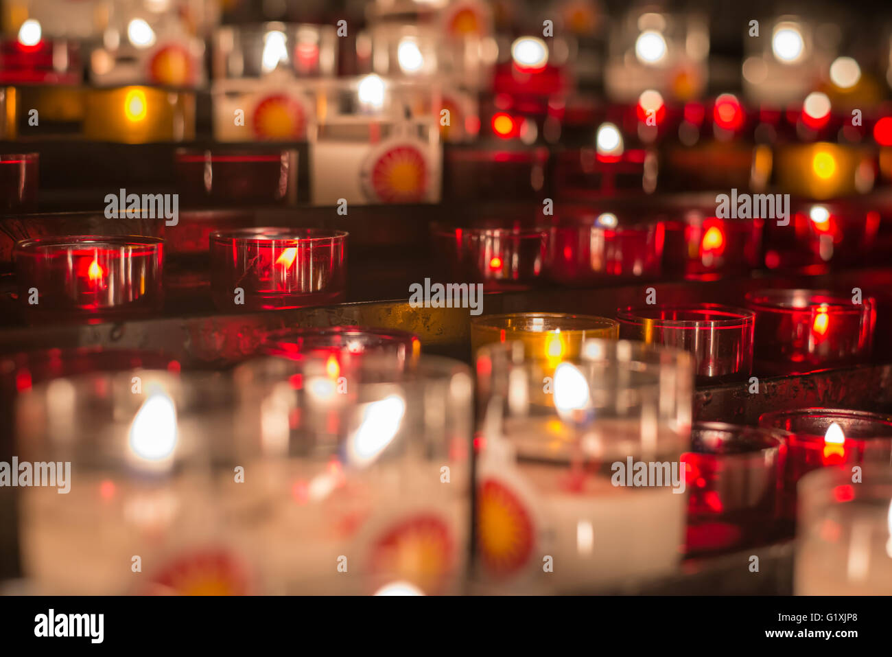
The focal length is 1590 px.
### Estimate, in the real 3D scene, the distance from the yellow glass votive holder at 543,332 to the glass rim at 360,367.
11.4 cm

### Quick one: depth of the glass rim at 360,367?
45.7 cm

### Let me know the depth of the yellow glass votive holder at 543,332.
55.5 cm

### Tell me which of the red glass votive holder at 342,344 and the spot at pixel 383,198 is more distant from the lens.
The spot at pixel 383,198

